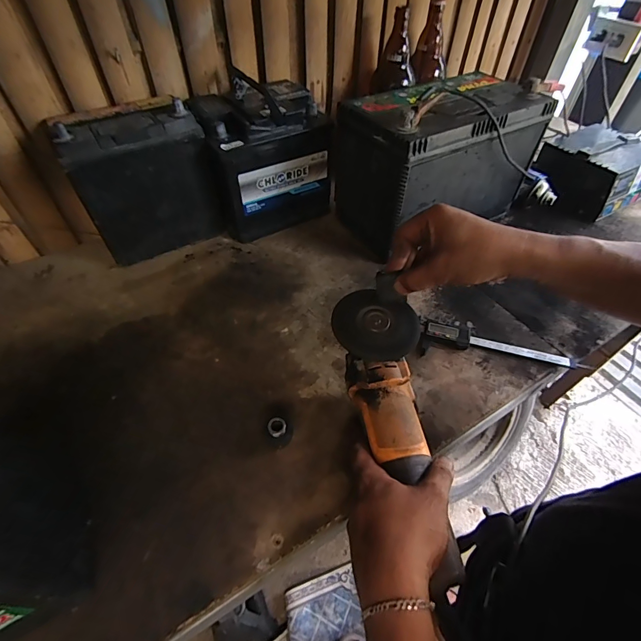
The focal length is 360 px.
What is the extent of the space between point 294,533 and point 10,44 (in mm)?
689

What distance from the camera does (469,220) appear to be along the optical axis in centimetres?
34.0

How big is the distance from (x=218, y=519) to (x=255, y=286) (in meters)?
0.330

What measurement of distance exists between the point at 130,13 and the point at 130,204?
0.263m

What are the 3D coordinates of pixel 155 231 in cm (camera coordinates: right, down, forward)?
(-27.4, -14.8, 59.9)

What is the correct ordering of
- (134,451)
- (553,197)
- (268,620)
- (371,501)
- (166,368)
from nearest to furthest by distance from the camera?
(371,501) < (134,451) < (166,368) < (553,197) < (268,620)

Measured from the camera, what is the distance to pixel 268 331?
0.515 meters

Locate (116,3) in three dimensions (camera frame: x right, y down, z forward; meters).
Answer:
(-0.281, -0.437, 0.496)

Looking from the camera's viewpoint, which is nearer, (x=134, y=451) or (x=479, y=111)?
(x=134, y=451)

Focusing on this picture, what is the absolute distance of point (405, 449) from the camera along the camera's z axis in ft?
1.119

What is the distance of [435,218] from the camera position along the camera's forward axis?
1.152 ft

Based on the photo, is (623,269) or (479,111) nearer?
(623,269)

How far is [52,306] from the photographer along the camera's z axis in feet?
1.819

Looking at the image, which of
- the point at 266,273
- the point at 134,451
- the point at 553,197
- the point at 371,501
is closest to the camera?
the point at 371,501

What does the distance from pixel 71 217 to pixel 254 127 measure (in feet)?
1.200

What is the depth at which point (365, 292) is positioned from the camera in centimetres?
42.0

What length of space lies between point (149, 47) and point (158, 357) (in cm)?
47.1

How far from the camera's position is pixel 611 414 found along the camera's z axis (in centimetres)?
128.2

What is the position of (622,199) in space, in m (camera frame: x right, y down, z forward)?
(0.584, -0.233, 0.695)

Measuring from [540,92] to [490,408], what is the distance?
1.628ft

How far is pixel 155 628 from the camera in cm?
30.4

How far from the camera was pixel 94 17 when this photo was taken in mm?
492
